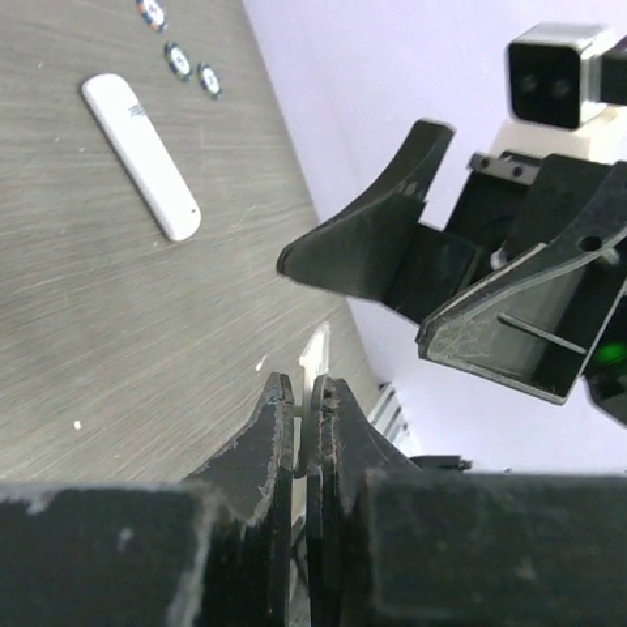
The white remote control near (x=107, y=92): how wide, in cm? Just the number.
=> 3.8
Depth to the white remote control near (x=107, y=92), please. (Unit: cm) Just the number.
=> 44.3
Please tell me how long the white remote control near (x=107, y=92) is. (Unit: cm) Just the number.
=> 14.4
